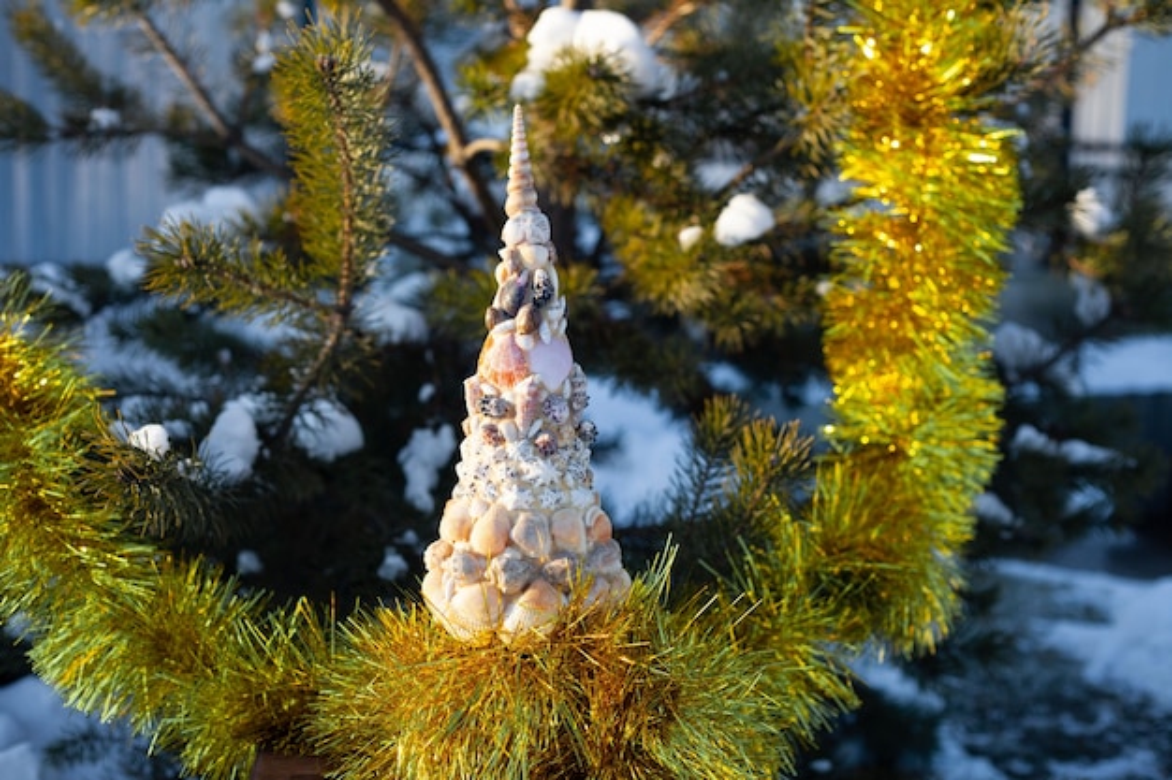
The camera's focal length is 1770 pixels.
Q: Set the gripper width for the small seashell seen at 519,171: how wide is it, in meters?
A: 0.011 meters.
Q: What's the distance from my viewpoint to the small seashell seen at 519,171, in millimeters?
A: 858 millimeters.
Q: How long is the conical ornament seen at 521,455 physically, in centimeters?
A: 25.6 centimeters.
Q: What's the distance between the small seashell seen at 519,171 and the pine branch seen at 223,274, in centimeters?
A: 20.0 centimeters.
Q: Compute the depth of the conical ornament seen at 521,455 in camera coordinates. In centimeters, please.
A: 84.8 centimeters.
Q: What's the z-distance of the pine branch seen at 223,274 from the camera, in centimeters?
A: 96.2 centimeters.
